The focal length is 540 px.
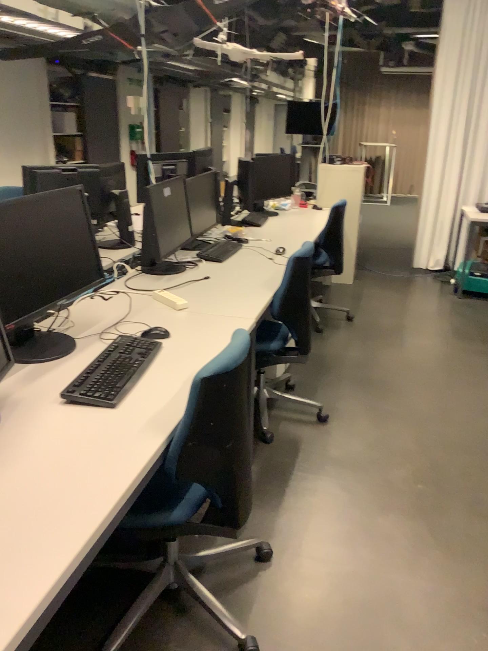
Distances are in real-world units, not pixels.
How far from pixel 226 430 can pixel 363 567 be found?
0.87 metres

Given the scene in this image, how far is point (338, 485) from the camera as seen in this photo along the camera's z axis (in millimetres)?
2350

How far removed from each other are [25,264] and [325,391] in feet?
6.51

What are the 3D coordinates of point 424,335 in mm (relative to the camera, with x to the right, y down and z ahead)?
(1354, 129, 4016)

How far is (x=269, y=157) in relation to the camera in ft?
15.3

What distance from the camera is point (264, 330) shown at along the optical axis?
261 cm

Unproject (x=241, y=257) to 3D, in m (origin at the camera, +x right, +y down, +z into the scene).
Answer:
(-0.01, -0.36, 3.17)

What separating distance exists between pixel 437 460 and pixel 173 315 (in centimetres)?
142

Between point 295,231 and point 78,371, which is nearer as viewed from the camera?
point 78,371

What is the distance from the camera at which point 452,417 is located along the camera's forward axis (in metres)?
2.92

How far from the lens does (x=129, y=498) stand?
1216mm

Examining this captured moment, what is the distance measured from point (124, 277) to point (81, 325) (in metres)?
0.71

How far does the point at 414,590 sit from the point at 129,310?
149 centimetres

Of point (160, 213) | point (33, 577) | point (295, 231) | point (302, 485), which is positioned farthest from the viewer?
point (295, 231)

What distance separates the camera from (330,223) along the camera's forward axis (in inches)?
166

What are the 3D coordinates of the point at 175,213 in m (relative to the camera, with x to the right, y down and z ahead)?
(-0.38, -0.58, 3.00)

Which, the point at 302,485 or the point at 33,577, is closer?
the point at 33,577

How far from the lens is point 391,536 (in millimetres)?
2057

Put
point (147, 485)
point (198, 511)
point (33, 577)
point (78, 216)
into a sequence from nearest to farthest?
point (33, 577)
point (147, 485)
point (198, 511)
point (78, 216)

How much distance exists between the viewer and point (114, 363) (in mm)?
1729

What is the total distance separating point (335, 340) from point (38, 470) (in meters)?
2.91

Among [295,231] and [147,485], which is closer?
[147,485]

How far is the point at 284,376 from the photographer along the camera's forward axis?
125 inches
